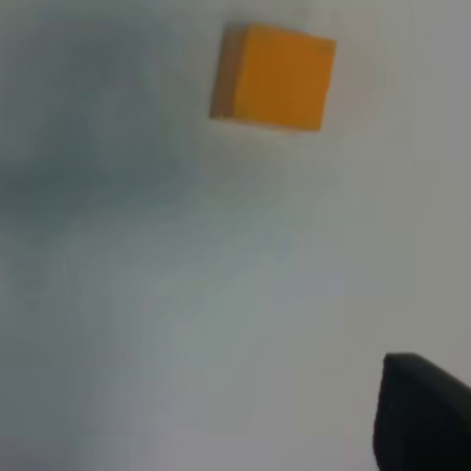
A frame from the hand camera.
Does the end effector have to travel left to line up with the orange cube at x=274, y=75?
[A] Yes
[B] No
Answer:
B
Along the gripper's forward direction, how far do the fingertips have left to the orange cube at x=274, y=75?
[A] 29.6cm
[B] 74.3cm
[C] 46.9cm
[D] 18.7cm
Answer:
D
